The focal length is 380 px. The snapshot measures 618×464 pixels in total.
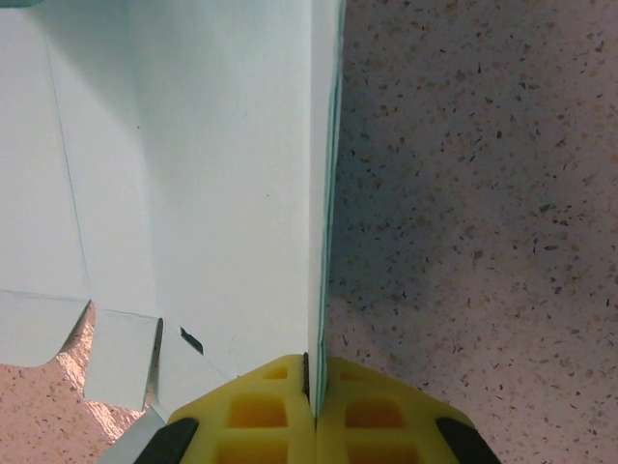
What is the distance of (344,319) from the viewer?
170 mm

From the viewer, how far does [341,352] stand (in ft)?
0.56

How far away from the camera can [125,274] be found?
185 millimetres

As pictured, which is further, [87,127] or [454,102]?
[87,127]

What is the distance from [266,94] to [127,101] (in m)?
0.07

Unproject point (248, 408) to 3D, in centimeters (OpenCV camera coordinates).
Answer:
(-1.2, 3.2, 7.0)

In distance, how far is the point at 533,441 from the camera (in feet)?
0.54

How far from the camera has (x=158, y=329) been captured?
7.40 inches

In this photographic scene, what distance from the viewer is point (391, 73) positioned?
0.15m

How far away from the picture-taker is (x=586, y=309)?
0.15 metres

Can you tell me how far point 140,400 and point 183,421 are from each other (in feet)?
0.49

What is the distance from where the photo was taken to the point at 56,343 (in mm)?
193

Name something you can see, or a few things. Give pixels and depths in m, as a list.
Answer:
- box (212, 193): 0.167 m

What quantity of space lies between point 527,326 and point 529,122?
8.3 cm

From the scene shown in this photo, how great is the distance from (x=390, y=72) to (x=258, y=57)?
0.174 feet

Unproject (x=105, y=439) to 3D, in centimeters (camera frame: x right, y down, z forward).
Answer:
(-11.0, 10.9, 20.1)

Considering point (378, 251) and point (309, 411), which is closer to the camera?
point (309, 411)

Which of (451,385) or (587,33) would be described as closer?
(587,33)
